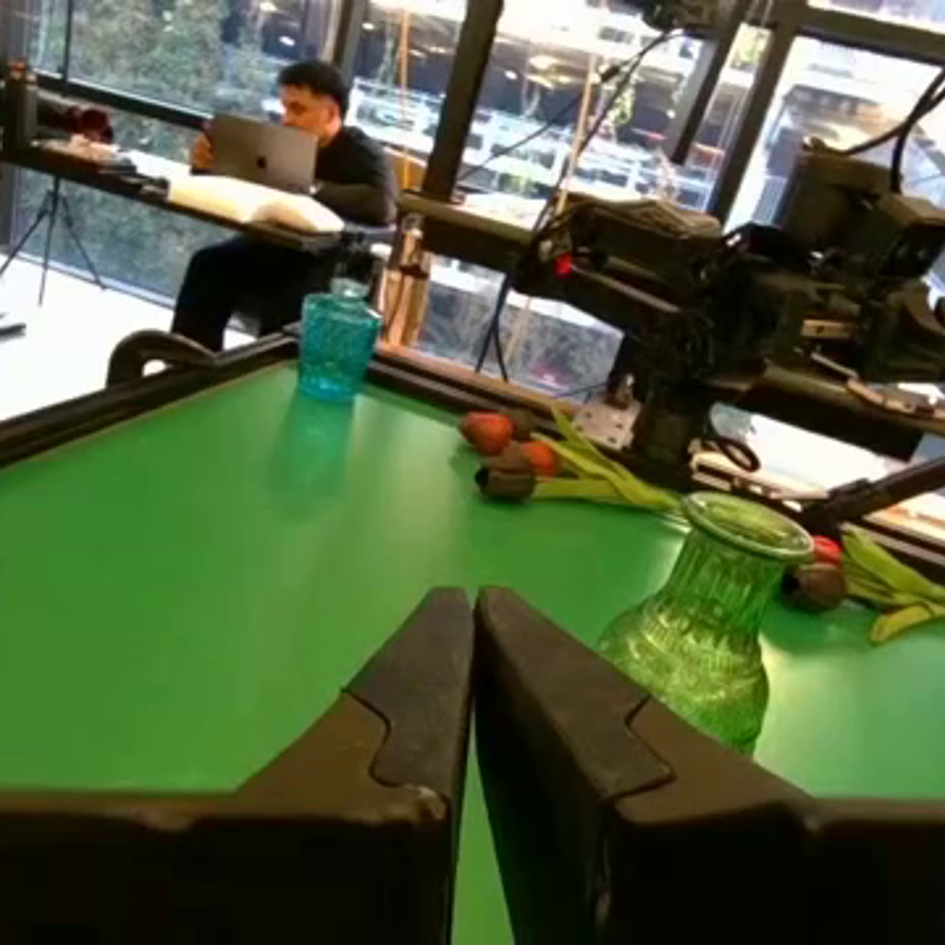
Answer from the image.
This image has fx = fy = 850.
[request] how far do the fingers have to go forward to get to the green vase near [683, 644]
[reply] 201 millimeters
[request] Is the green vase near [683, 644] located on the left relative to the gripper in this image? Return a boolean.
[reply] false
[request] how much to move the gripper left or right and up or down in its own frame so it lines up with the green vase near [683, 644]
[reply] right: 106 millimeters; down: 121 millimeters
